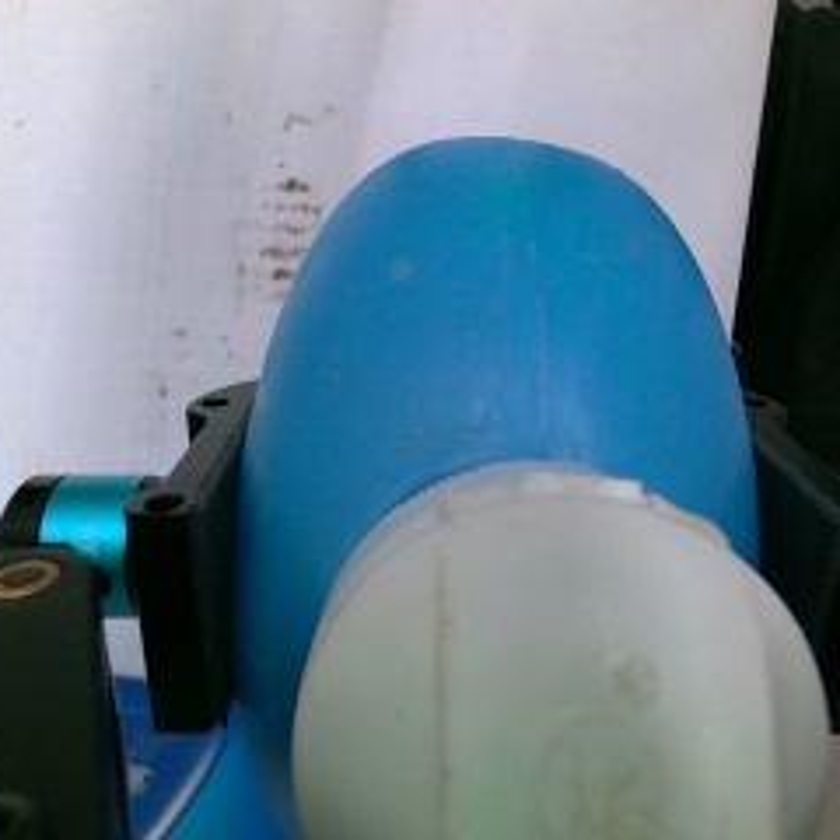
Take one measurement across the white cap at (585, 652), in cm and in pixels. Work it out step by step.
True size ~ 3.8 cm
Endpoints: (313, 652), (806, 652)
Size in the image = 806 - 313 = 493 px
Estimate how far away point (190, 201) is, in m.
0.387
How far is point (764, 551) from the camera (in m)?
0.090
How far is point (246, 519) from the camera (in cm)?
8.6
